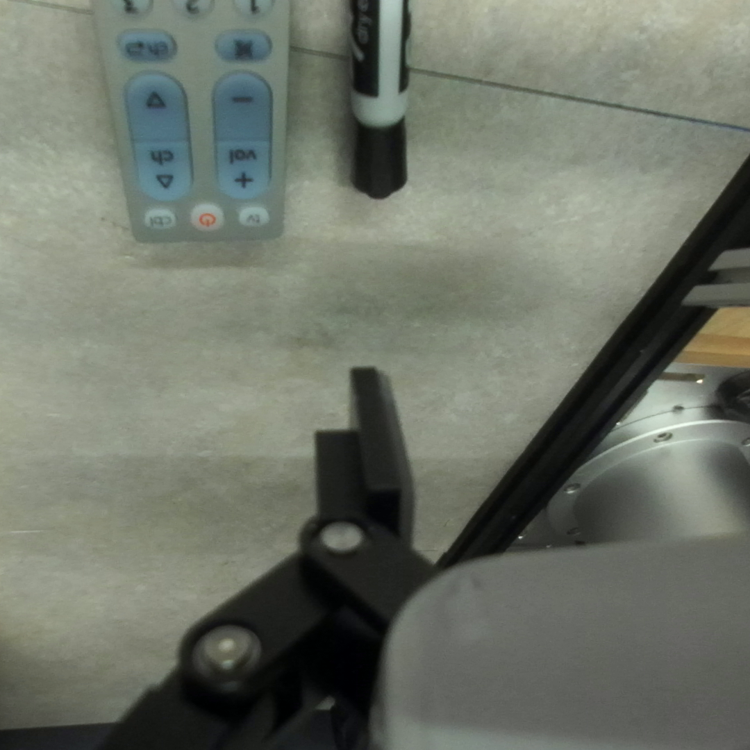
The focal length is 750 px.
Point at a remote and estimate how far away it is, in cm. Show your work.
Location: (194, 53)
Opposite edges: (113, 121), (285, 121)
Apparent size = 285 - 113 = 172 px
True size ~ 4.6 cm
Depth = focal length * true size / apparent size = 750 * 4.6 / 172 = 20.1 cm
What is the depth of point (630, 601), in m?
0.076
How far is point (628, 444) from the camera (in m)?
0.396
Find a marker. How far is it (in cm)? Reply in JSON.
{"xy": [375, 40], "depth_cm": 19.6}
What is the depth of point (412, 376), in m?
0.333
